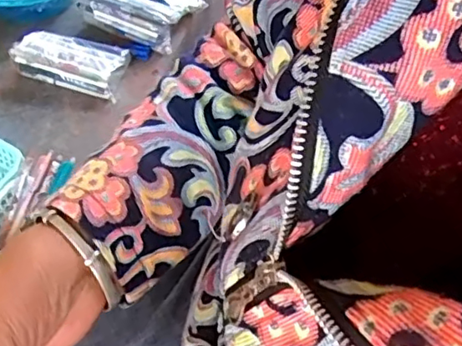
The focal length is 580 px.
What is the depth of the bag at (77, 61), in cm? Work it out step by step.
Endpoints: (13, 45), (122, 76)
True span ≈ 17.8 cm
Span in the image = √((122 − 13)² + (76 − 45)²) = 113 px
Depth = focal length × true span / span in the image = 580 × 17.8 / 113 = 91.4 cm
